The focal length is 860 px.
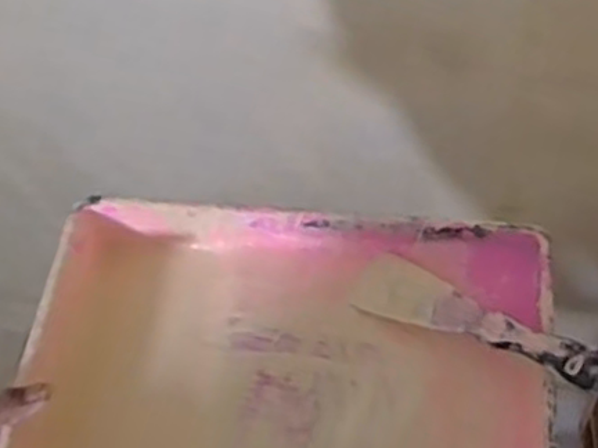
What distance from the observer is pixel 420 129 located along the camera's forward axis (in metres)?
1.32

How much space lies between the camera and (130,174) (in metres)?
1.50

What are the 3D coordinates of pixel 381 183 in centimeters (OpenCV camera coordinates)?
(13.7, -6.7, 140.4)

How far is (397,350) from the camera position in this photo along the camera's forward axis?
0.62 m

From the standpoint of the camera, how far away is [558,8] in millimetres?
959

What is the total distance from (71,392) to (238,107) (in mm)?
694

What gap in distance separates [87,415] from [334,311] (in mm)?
184

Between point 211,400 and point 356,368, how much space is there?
10.5 cm

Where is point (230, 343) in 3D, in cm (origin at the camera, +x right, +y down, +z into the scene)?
(-4.7, 8.7, 65.4)

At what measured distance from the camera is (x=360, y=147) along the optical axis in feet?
4.43

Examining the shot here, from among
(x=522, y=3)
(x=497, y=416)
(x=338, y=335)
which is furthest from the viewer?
(x=522, y=3)

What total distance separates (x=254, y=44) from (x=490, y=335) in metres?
0.69

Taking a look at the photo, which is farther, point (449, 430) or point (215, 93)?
point (215, 93)

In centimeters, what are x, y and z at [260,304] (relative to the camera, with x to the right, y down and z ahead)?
(-2.6, 6.0, 66.5)

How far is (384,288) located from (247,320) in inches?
4.14

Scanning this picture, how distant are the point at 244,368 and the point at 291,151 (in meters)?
0.74

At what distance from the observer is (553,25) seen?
98.9cm

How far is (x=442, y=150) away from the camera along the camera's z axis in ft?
4.41

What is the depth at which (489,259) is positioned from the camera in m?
0.64

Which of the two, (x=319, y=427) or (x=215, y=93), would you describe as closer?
(x=319, y=427)

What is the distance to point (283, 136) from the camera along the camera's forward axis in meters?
1.32

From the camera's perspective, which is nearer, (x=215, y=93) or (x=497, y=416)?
(x=497, y=416)

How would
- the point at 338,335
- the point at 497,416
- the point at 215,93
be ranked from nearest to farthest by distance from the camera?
the point at 497,416 < the point at 338,335 < the point at 215,93
